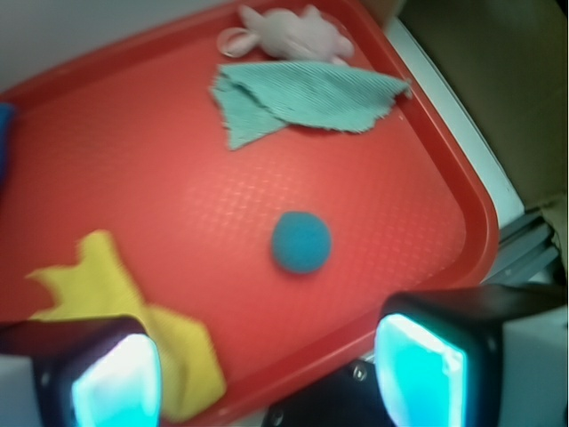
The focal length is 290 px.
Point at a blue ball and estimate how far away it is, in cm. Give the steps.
Location: (301, 243)
Opposite edges: (301, 212), (301, 273)
Apparent size = 273 − 212 = 61 px
Physical size ≈ 4.0 cm
Distance = focal length × physical size / apparent size = 290 × 4.0 / 61 = 19.0 cm
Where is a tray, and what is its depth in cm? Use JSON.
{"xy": [161, 170], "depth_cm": 22.3}
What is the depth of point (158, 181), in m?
0.221
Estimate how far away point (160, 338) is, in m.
0.185
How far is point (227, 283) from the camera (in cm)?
20.9
